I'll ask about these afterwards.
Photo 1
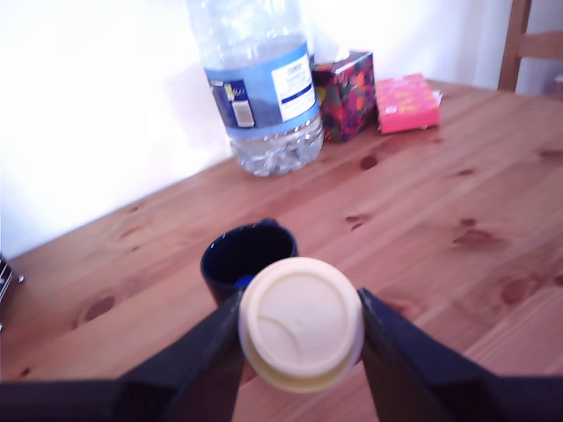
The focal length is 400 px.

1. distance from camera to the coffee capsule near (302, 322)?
roughly 11.2 cm
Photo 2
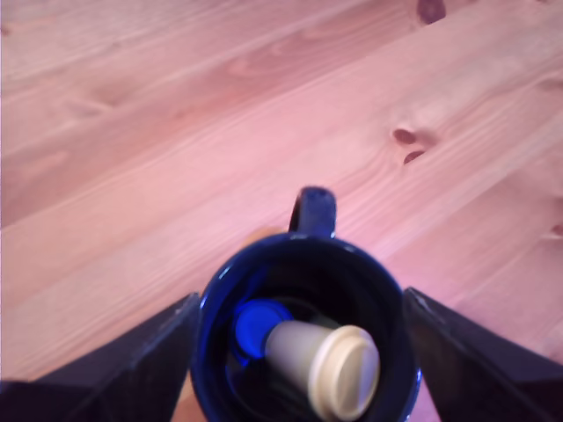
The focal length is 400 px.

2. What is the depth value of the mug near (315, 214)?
roughly 16.8 cm
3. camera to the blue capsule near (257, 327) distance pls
roughly 17.9 cm
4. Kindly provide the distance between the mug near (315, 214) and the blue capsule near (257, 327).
roughly 5.8 cm
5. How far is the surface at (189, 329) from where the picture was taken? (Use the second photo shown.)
roughly 11.4 cm
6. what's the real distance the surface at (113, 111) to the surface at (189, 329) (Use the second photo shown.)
roughly 20.7 cm
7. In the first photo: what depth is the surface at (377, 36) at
roughly 76.6 cm
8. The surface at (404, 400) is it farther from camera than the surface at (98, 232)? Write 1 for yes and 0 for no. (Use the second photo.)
0
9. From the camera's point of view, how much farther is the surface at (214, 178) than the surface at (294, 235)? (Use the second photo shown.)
roughly 10.9 cm
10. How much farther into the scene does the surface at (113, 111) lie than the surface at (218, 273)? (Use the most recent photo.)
roughly 13.0 cm
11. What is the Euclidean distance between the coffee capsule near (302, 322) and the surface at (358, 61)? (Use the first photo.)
roughly 58.6 cm
